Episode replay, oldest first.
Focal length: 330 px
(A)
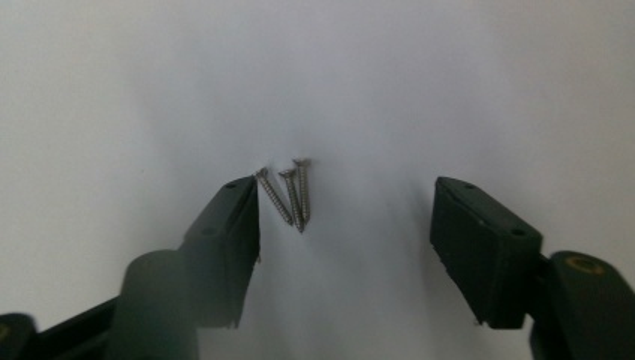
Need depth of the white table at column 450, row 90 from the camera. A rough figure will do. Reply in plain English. Relative to the camera, the white table at column 450, row 90 sits at a depth of 12 centimeters.
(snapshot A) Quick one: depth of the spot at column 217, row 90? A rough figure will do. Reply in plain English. The spot at column 217, row 90 sits 13 centimeters from the camera.
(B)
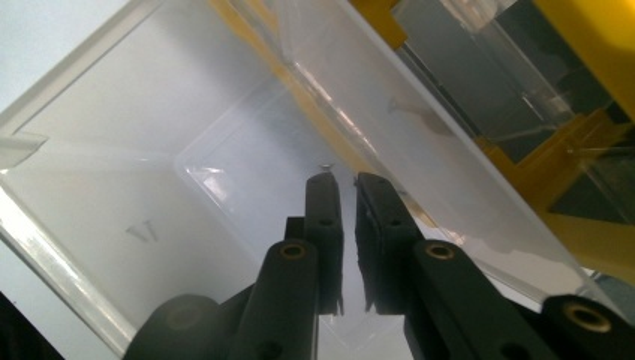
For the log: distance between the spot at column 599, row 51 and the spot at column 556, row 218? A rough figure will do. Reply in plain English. The distance of the spot at column 599, row 51 from the spot at column 556, row 218 is about 9 centimeters.
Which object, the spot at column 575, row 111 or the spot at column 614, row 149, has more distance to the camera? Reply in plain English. Of the pair the spot at column 575, row 111 and the spot at column 614, row 149, the one farther out is the spot at column 575, row 111.
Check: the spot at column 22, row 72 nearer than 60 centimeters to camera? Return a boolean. true
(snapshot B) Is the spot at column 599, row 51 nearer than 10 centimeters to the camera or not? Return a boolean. true
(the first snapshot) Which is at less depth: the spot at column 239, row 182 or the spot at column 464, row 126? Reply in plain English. In the depth comparison of the spot at column 239, row 182 and the spot at column 464, row 126, the closer one is the spot at column 239, row 182.
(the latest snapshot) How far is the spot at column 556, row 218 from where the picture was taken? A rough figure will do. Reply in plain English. The z-distance from the camera to the spot at column 556, row 218 is 12 centimeters.
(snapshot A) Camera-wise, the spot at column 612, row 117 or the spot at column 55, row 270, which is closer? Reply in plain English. For the spot at column 612, row 117 versus the spot at column 55, row 270, closer to the camera is the spot at column 612, row 117.
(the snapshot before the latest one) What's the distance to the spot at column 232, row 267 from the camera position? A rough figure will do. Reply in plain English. Along the camera's viewing axis, the spot at column 232, row 267 is 7 centimeters out.
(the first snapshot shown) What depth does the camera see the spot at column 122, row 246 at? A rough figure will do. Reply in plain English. From where the picture was taken, the spot at column 122, row 246 is about 13 centimeters away.
